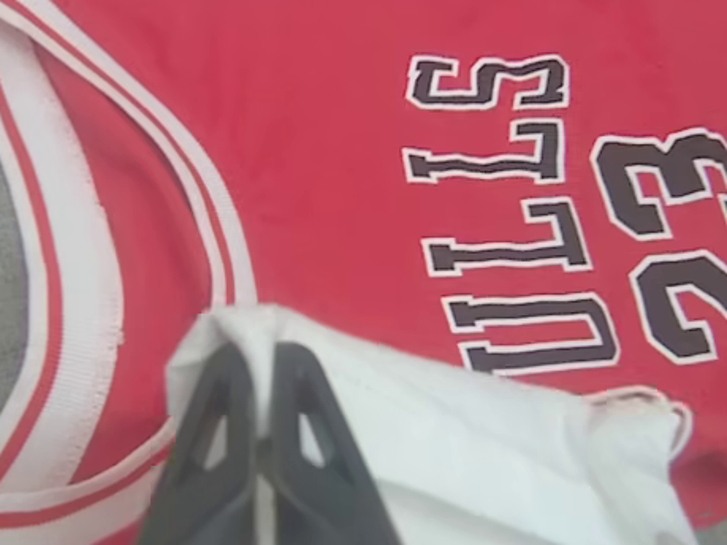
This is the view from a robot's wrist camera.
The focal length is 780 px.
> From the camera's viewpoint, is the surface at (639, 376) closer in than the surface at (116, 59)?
Nope
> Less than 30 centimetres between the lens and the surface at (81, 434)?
Yep
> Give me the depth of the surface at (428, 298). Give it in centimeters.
23.9 centimetres or so.
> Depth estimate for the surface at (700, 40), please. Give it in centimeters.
The camera is 33.9 centimetres from the surface at (700, 40).
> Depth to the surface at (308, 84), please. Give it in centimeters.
24.8 centimetres.
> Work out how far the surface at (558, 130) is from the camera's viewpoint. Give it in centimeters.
I'd estimate 28.3 centimetres.
